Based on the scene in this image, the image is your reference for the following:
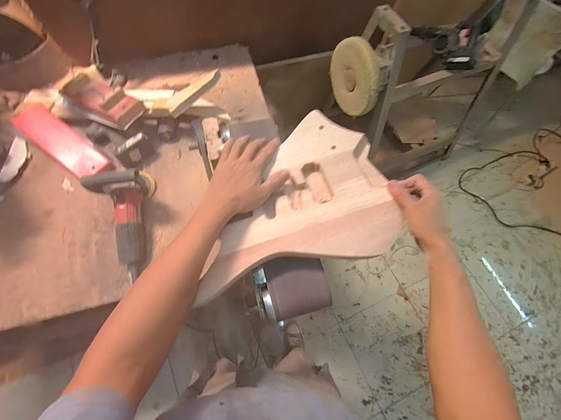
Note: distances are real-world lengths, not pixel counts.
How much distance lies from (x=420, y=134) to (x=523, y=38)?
2.183 ft

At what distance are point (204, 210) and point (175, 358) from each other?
1062 mm

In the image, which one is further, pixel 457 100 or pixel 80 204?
pixel 457 100

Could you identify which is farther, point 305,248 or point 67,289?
point 67,289

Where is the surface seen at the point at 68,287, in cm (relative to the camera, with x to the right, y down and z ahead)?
(-53.9, 19.8, 66.8)

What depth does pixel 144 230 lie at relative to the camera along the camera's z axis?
27.98 inches

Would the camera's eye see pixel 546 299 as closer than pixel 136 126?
No

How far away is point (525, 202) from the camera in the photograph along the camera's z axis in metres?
1.493

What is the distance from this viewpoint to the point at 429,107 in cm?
188.6

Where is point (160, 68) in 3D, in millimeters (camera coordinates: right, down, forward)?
(-459, -544, 1009)

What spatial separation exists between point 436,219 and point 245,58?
932 mm

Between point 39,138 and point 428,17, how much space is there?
1.568 m

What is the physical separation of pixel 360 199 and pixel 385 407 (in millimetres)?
1183

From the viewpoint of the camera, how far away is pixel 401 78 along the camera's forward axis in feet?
5.379

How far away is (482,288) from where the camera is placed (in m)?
1.420

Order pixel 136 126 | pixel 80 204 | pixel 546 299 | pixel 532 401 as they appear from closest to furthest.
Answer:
pixel 80 204
pixel 136 126
pixel 532 401
pixel 546 299

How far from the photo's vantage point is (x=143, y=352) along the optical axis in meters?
0.280

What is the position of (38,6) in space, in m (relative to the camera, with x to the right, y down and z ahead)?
(-0.719, -0.606, 0.782)

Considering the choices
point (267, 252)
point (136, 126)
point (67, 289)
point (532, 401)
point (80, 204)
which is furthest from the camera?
point (532, 401)

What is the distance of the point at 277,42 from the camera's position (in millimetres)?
1206

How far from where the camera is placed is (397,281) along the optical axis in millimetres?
1394

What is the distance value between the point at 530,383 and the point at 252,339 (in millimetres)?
1309

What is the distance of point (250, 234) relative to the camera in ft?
1.400
